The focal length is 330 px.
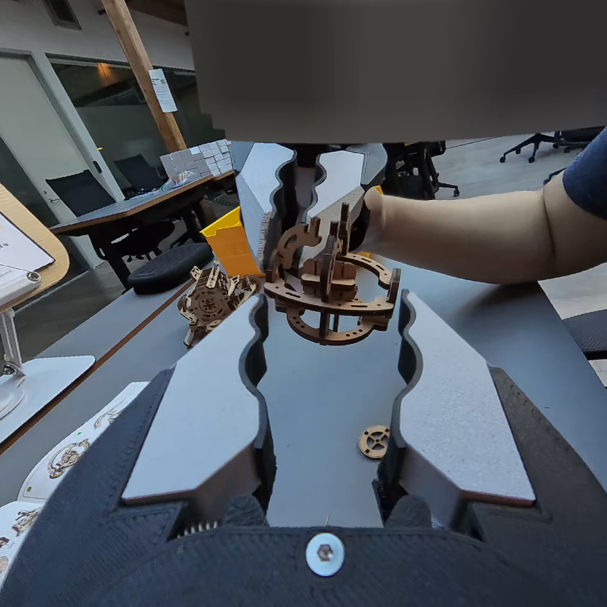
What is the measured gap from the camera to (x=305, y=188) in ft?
0.746

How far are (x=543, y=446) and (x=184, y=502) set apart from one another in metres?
0.073

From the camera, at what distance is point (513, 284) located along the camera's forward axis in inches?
14.72

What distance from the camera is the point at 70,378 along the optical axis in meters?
0.481

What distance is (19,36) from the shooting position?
4.411 m

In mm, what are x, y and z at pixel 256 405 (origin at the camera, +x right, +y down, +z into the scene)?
(-11, 25, 81)

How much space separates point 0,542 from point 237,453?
1.077 ft

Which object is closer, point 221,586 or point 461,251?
point 221,586

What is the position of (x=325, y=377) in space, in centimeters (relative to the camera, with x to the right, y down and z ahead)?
(2.4, 7.7, 33.5)

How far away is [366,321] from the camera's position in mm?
141

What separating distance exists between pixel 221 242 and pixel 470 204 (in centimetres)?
41.0

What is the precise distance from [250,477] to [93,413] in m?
0.408

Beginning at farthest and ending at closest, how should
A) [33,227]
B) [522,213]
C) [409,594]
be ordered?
1. [33,227]
2. [522,213]
3. [409,594]

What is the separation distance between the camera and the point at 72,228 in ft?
7.660

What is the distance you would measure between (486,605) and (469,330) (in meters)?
0.329

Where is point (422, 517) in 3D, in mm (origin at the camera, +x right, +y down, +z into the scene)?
(21, 37, 54)

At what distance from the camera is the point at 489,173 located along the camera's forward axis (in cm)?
346.2

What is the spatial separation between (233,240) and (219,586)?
0.571m

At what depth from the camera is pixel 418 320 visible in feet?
0.355

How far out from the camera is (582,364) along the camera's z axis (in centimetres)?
25.3

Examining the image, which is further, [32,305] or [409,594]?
[32,305]

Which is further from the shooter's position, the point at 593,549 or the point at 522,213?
the point at 522,213

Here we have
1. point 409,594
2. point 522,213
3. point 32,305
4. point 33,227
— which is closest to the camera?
point 409,594
